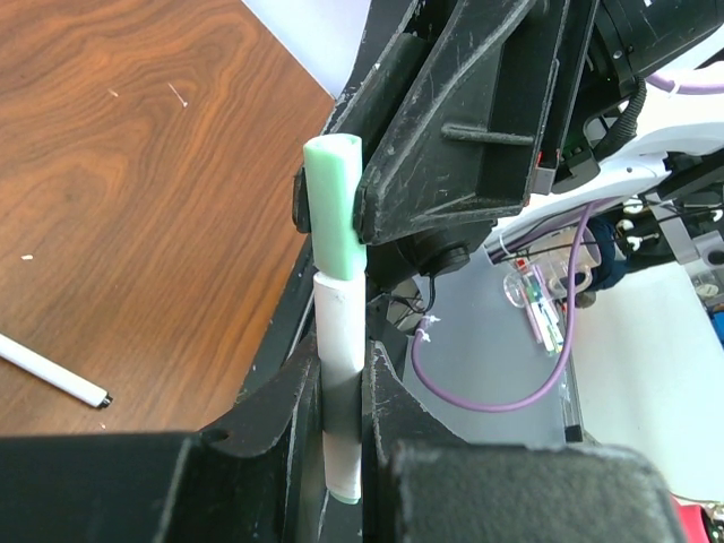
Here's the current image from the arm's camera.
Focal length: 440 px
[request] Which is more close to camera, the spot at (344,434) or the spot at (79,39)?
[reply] the spot at (344,434)
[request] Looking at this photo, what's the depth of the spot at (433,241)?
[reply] 40.8 cm
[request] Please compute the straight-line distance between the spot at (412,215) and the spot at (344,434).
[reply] 6.4 cm
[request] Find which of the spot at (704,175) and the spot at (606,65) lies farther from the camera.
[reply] the spot at (704,175)
